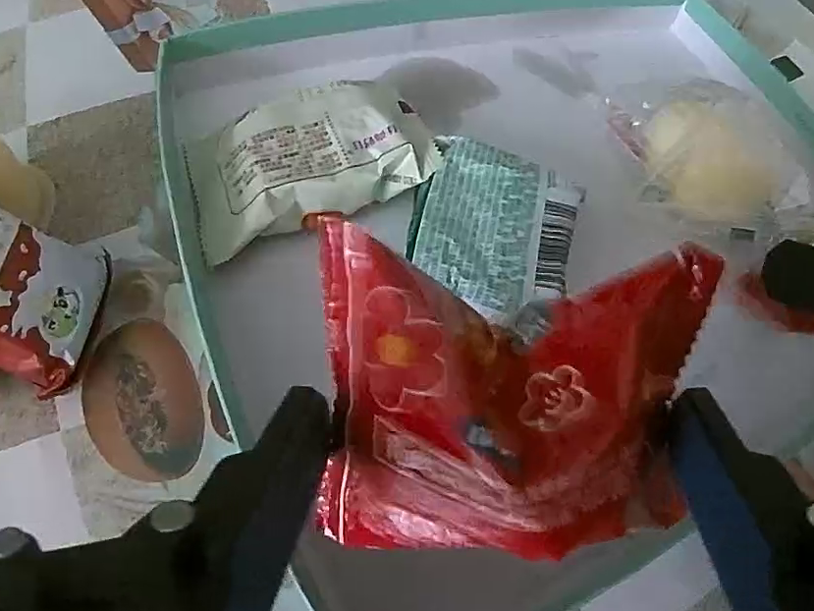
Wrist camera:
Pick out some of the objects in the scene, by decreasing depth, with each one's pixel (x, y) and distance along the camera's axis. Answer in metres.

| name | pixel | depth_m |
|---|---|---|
| white snack package | [709, 151] | 0.221 |
| white snack package | [341, 146] | 0.196 |
| teal snack package | [495, 227] | 0.185 |

